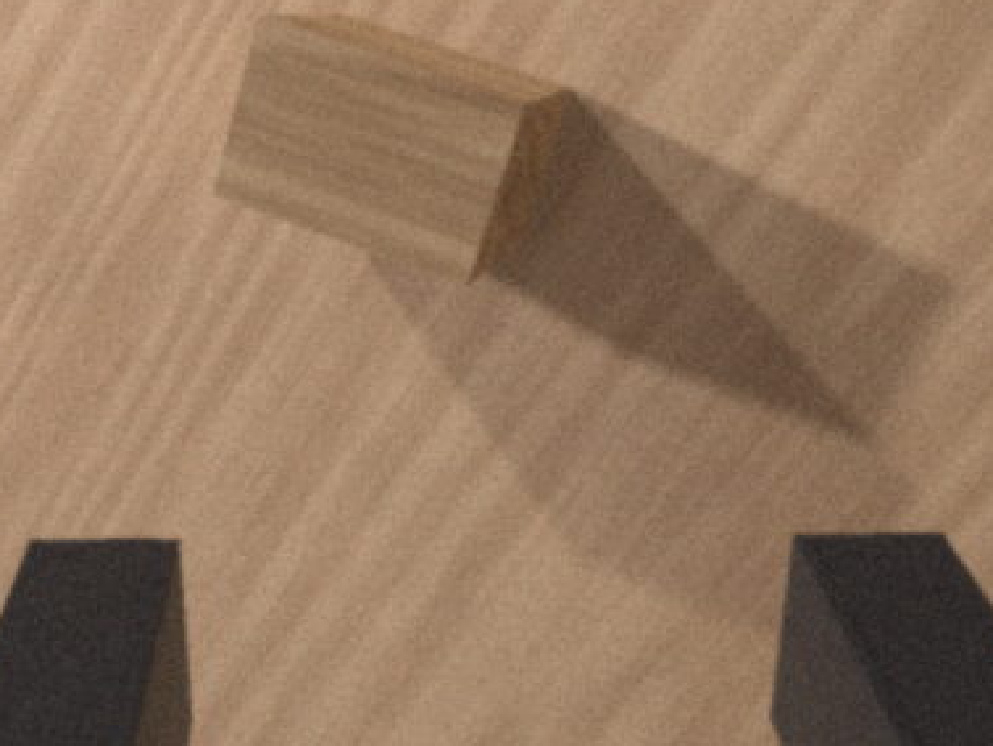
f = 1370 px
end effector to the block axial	23.2 cm
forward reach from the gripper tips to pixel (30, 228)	33.3 cm
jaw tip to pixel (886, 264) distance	29.6 cm
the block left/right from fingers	0.6 cm left
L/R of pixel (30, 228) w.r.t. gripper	left
